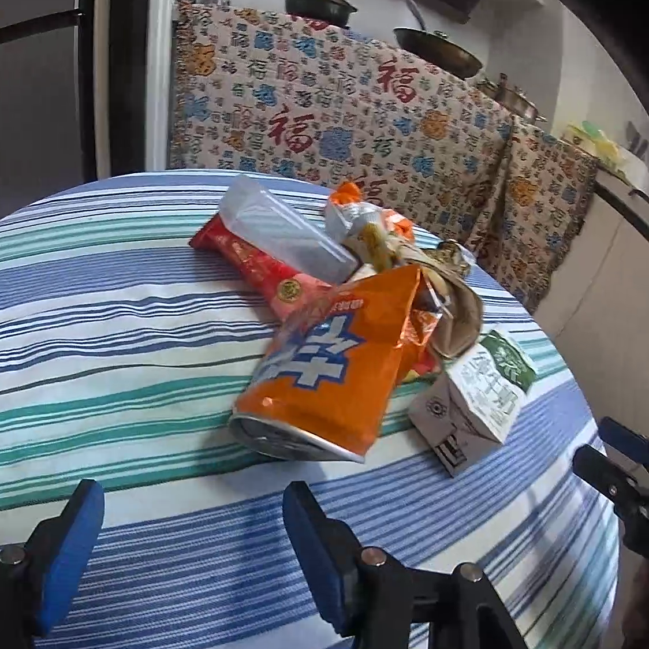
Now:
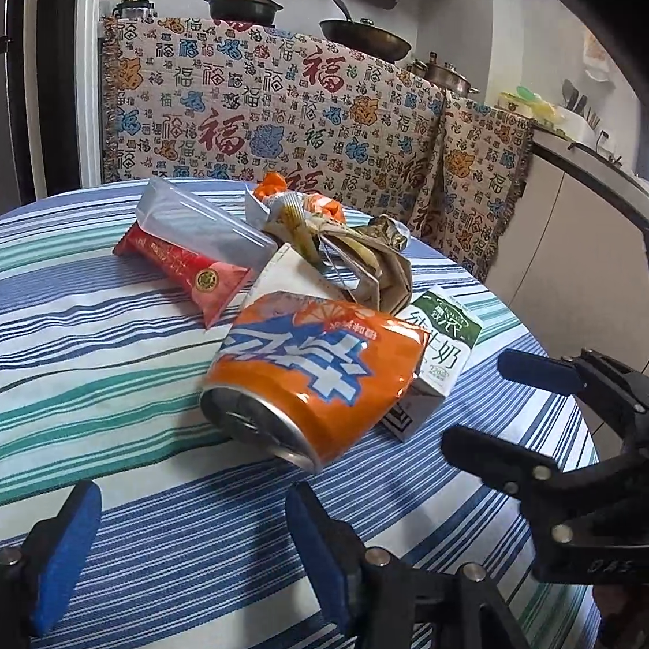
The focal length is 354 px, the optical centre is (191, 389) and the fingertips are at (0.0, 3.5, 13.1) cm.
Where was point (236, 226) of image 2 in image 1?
[319, 236]
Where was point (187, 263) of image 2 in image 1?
[271, 269]
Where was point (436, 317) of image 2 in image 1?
[498, 359]
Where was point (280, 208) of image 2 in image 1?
[363, 226]
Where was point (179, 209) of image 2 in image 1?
[267, 213]
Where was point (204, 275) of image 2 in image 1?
[287, 285]
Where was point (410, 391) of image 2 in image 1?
[468, 430]
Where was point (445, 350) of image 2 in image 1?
[504, 394]
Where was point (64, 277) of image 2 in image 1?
[139, 263]
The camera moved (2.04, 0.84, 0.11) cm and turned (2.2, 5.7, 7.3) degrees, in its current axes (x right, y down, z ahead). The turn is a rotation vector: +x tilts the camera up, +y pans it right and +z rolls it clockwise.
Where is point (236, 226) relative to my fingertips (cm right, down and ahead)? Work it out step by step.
Same point in image 1: (319, 236)
Lens distortion: too large to triangulate
Depth by eye ≈ 20.5 cm
Right of the camera ≈ 2.8 cm
Down from the camera ≈ -10.3 cm
Offset = (right, down, depth) - fingertips = (2.8, -10.3, 20.5) - (0.0, 3.5, 13.1) = (2.8, -13.8, 7.4) cm
Between the fingers? no
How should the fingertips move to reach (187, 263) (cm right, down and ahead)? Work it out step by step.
Same point in image 1: (271, 269)
Lens distortion: too large to triangulate
Depth by eye ≈ 20.2 cm
Right of the camera ≈ -0.3 cm
Down from the camera ≈ -7.6 cm
Offset = (right, down, depth) - fingertips = (-0.3, -7.6, 20.2) - (0.0, 3.5, 13.1) = (-0.3, -11.1, 7.1) cm
Between the fingers? no
